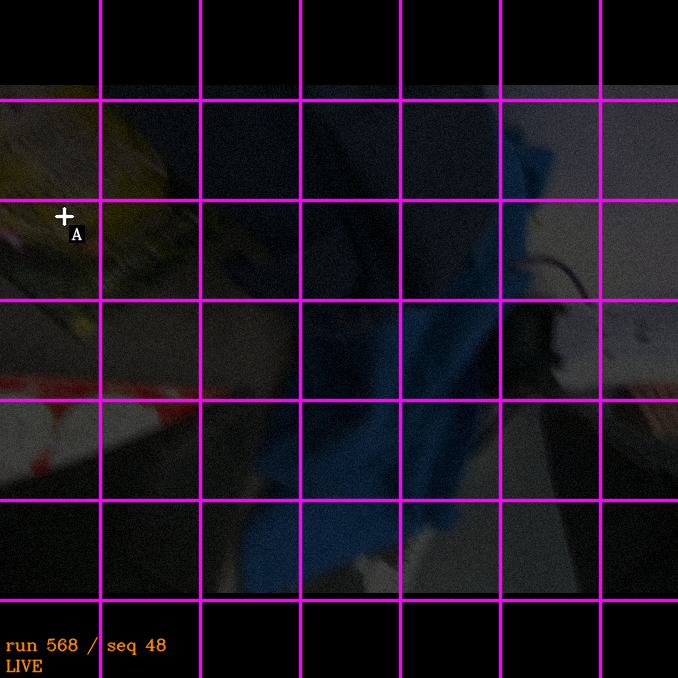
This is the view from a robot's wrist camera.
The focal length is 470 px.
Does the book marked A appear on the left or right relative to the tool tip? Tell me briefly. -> Left for the book marked A.
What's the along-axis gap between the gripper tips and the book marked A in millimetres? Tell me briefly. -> Approx. 155 millimetres.
